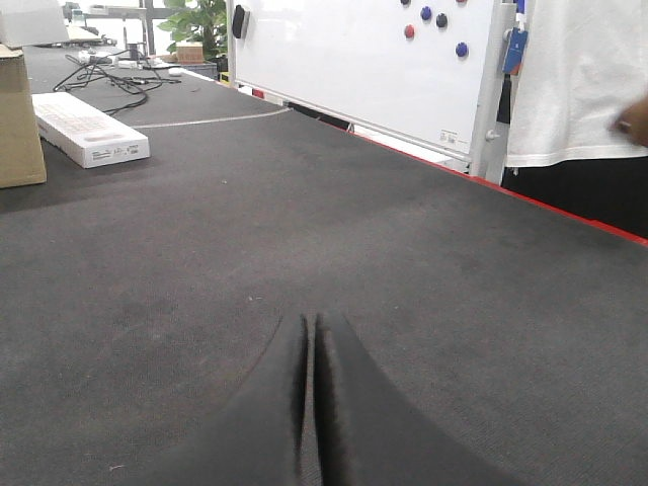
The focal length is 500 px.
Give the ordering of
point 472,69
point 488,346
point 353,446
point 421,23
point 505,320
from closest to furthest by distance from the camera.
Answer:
point 353,446, point 488,346, point 505,320, point 472,69, point 421,23

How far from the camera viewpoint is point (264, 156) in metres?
1.144

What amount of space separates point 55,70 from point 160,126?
3.310ft

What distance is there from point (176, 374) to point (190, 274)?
0.625 feet

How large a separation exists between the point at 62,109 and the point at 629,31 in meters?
1.209

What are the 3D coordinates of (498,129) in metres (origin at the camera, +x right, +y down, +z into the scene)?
(0.391, -0.192, 1.057)

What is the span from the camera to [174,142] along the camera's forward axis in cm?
121.4

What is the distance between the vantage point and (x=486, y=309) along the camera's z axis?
0.618 metres

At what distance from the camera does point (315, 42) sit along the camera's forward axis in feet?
4.800

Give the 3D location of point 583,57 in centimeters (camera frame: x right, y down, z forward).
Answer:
(44.4, -26.7, 82.6)

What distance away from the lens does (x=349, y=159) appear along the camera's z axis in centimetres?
115.4

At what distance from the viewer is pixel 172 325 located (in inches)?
22.16

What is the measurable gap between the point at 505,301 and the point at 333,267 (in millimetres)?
226

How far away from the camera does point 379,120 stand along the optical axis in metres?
1.306

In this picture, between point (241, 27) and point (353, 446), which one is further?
point (241, 27)

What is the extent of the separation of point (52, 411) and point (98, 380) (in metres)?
0.048

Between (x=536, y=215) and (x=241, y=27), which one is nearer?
(x=536, y=215)

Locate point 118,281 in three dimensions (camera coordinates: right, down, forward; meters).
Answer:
(-0.247, 0.079, 0.642)

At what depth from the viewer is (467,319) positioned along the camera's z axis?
59.8 cm

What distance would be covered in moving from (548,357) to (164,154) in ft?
2.885

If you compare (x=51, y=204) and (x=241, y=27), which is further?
(x=241, y=27)

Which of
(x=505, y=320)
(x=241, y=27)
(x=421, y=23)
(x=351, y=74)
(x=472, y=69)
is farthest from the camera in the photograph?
(x=241, y=27)

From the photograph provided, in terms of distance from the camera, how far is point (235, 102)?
65.09 inches
